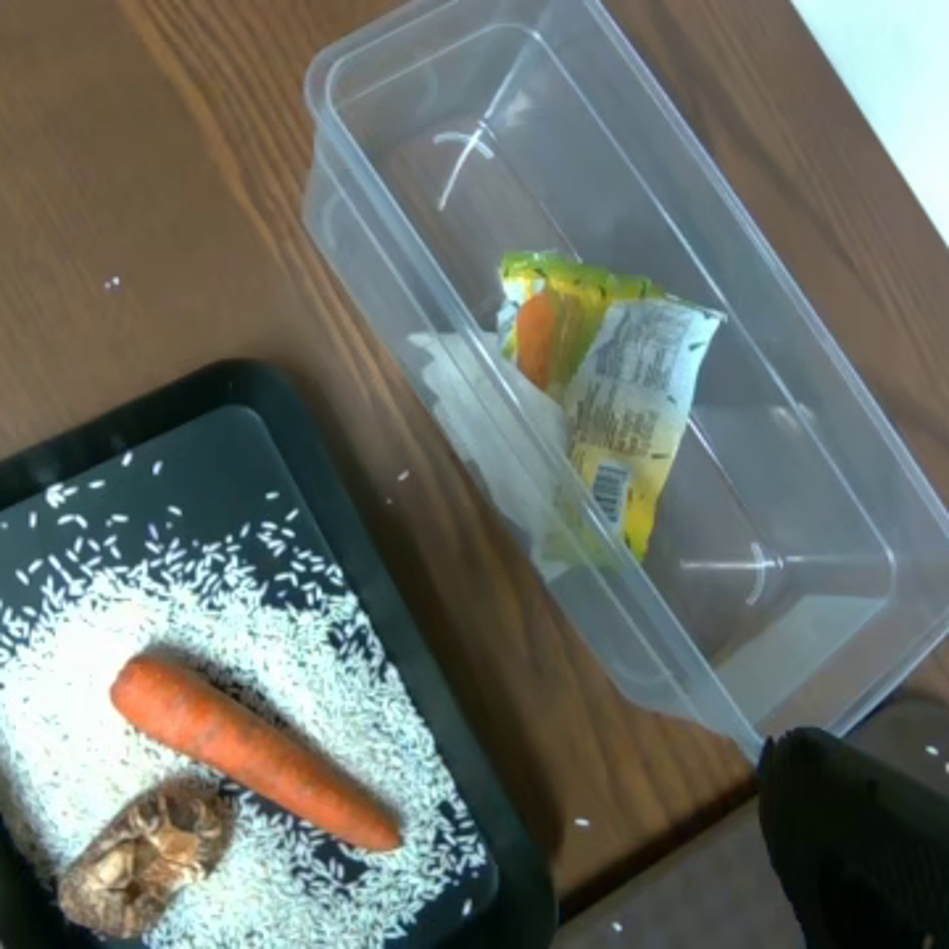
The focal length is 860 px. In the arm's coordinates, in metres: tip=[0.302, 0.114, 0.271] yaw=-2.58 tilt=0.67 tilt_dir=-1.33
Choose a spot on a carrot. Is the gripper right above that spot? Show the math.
Carrot: pixel (170, 699)
Going straight down, the gripper lands at: (193, 663)
Error right in the picture ≈ -0.010 m
Error up in the picture ≈ -0.012 m
Picture right, in the arm's axes = (cos(yaw), sin(yaw)) = (cos(-2.58), sin(-2.58)) = (-0.846, -0.533)
Picture up, in the arm's axes = (-sin(yaw), cos(yaw)) = (0.533, -0.846)
Move = error right × picture right + error up × picture up = -0.010 × (-0.846, -0.533) + (-0.012) × (0.533, -0.846) = (0.002, 0.015) m
Goal = tip + move = (0.302, 0.114) + (0.002, 0.015) = (0.304, 0.129) m
Distance to move = √(0.002² + 0.015²) = 0.015 m
Lined up (within 0.02 m)? 0.015 < 0.02, so yes
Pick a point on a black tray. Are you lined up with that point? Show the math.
Black tray: pixel (233, 399)
Going straight down, the gripper lands at: (193, 663)
Error right in the picture ≈ 0.012 m
Error up in the picture ≈ 0.114 m
Picture right, in the arm's axes = (cos(yaw), sin(yaw)) = (cos(-2.58), sin(-2.58)) = (-0.846, -0.533)
Picture up, in the arm's axes = (-sin(yaw), cos(yaw)) = (0.533, -0.846)
Move = error right × picture right + error up × picture up = 0.012 × (-0.846, -0.533) + 0.114 × (0.533, -0.846) = (0.051, -0.103) m
Goal = tip + move = (0.302, 0.114) + (0.051, -0.103) = (0.353, 0.011) m
Distance to move = √(0.051² + (-0.103)²) = 0.115 m
Lined up (within 0.02 m)? 0.115 ≥ 0.02, so no
